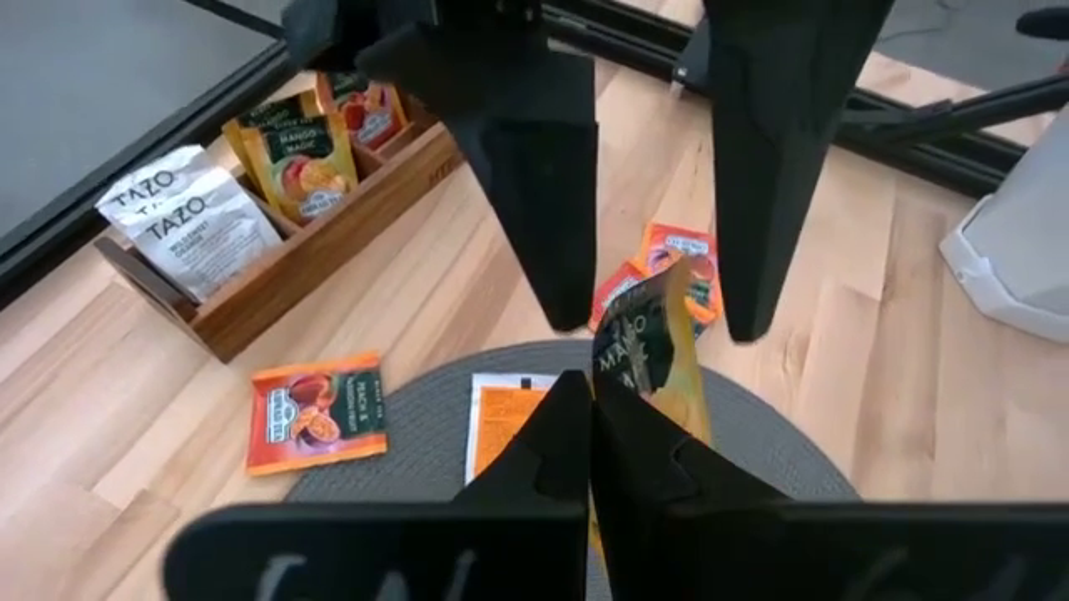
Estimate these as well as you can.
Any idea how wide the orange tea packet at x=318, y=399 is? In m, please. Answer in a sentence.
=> Width-wise, the orange tea packet at x=318, y=399 comes in at 0.074 m.
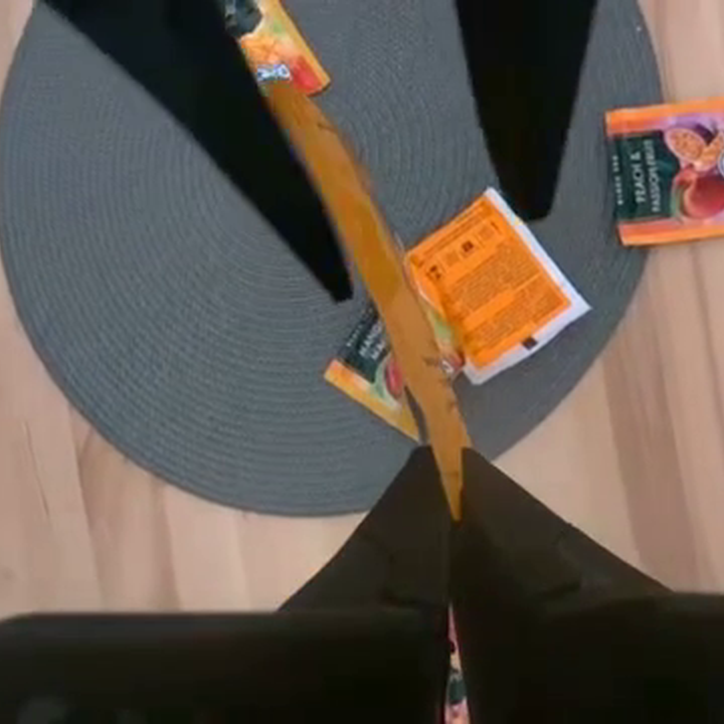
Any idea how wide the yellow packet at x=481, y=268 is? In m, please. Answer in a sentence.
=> Width-wise, the yellow packet at x=481, y=268 comes in at 0.077 m.
